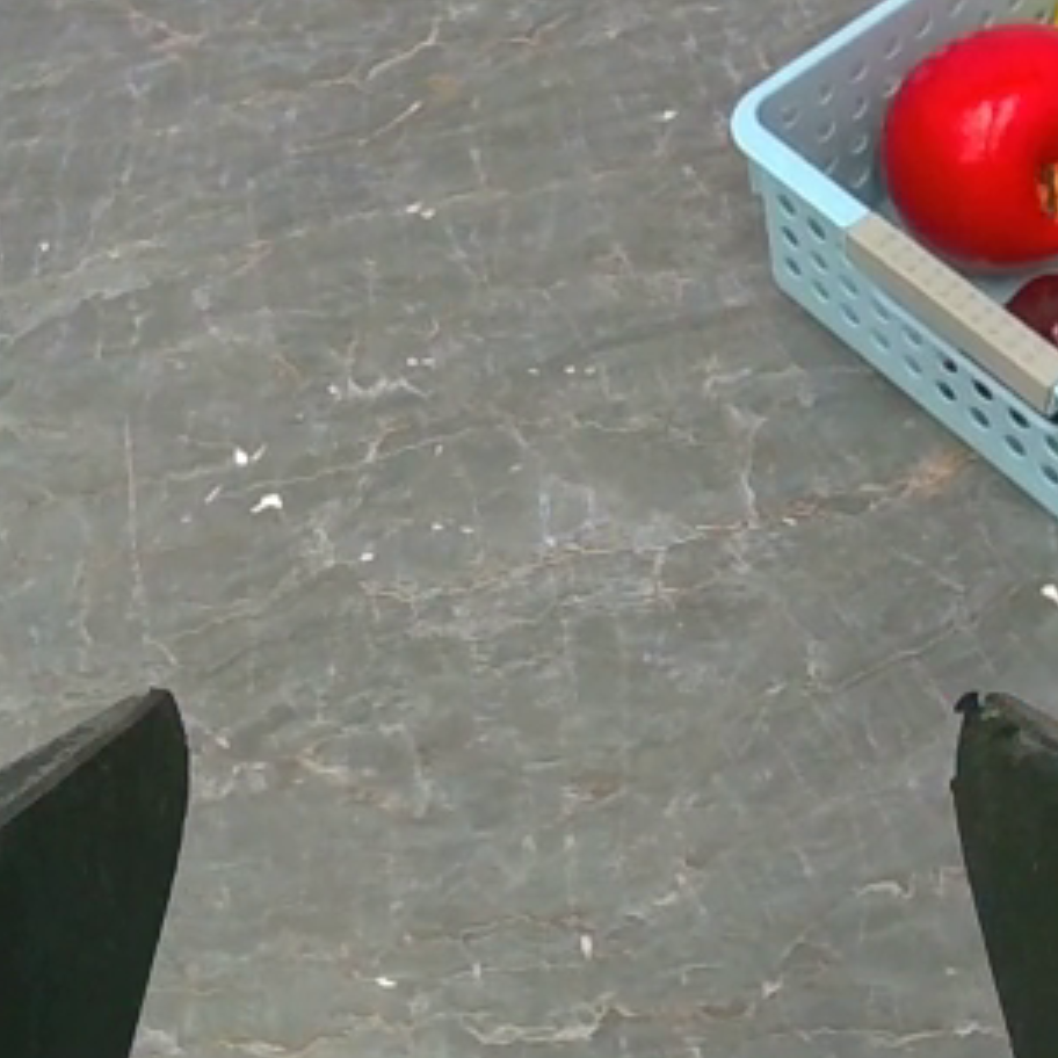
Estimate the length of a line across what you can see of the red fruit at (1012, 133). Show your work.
Real size ≈ 7.4 cm
Endpoints: (1012, 26), (1012, 262)
Apparent size = 262 - 26 = 236 px
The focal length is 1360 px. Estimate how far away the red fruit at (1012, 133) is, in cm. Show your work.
Distance from the camera = focal length · real size / apparent size = 1360 · 7.4 / 236 = 42.6 cm
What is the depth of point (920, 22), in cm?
45.3
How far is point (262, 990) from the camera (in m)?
0.40
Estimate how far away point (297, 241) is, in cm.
54.9
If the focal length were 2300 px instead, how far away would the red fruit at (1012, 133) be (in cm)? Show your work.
Distance from the camera = focal length · real size / apparent size = 2300 · 7.4 / 236 = 72.1 cm
